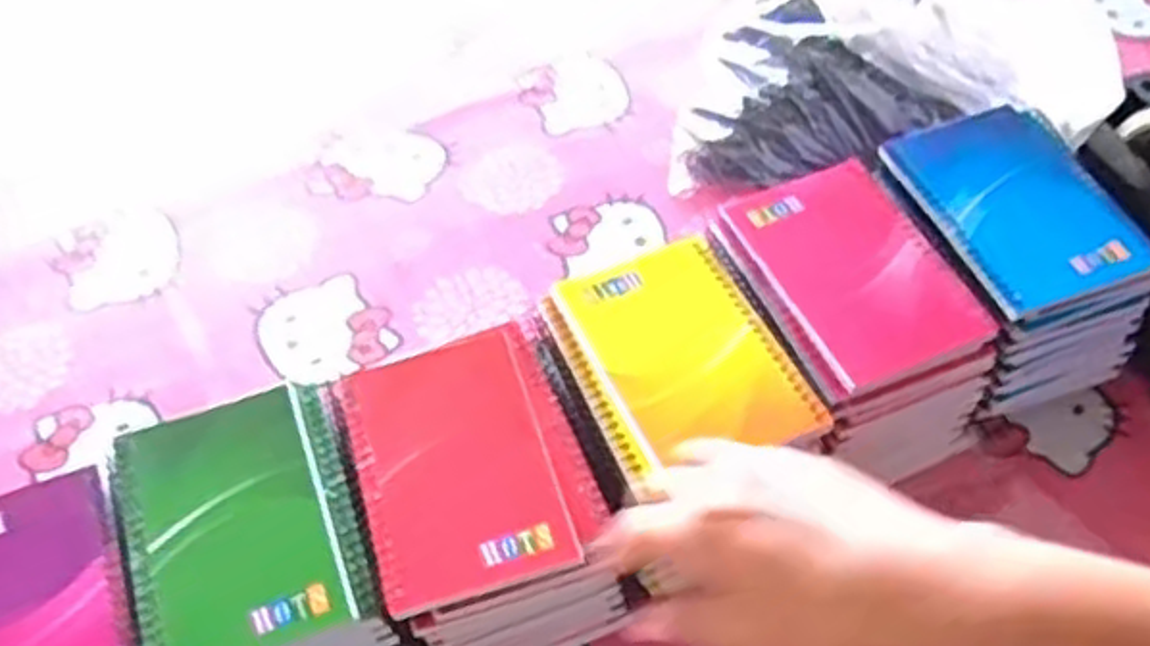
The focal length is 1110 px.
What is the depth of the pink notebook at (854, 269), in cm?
55.1
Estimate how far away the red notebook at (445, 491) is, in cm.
49.3
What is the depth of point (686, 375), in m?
0.518
